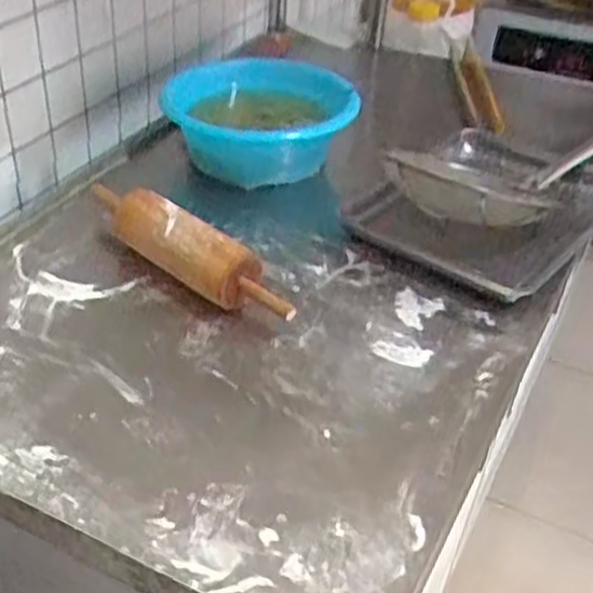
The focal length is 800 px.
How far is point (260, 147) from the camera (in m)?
1.48
